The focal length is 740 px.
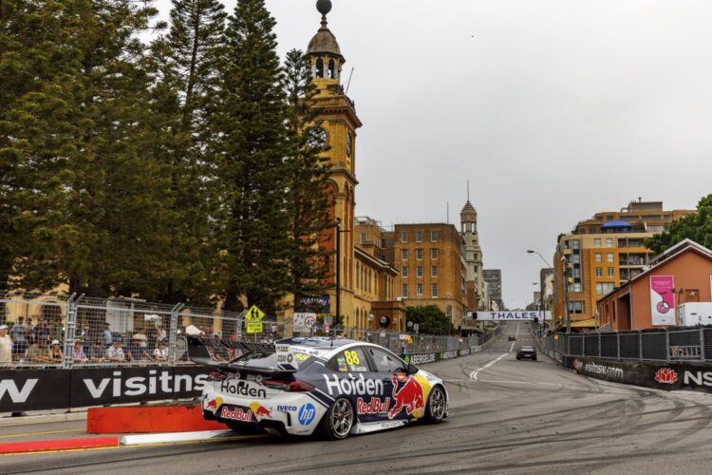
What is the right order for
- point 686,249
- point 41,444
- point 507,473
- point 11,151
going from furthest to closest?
point 686,249 > point 11,151 > point 41,444 > point 507,473

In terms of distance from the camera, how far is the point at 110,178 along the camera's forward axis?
28.1 meters

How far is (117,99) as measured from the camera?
28.0 metres

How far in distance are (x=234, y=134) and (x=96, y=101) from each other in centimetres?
884

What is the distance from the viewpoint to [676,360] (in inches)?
860

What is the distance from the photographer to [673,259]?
48.7 m

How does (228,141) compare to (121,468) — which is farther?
(228,141)

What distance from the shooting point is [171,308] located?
1955 cm

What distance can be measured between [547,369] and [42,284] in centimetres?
2548

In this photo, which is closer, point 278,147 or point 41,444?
point 41,444

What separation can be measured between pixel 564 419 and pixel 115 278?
20.2 metres

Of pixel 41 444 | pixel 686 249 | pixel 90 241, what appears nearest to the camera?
pixel 41 444

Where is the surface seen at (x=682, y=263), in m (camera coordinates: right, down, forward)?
(21.68, 1.74, 49.03)

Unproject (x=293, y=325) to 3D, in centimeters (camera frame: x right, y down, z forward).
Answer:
(-218, 308, 2586)

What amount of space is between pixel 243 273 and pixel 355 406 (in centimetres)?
2648

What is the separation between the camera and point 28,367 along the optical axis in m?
13.9

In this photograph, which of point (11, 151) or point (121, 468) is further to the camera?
point (11, 151)

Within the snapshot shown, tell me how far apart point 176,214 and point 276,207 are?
884 centimetres

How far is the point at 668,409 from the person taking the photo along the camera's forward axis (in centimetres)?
1435

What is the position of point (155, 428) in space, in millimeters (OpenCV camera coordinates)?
(-2976, 2835, 10930)

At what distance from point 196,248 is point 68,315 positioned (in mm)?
16795

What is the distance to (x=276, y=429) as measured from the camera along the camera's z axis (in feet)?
32.1

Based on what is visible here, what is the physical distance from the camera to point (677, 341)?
21859mm
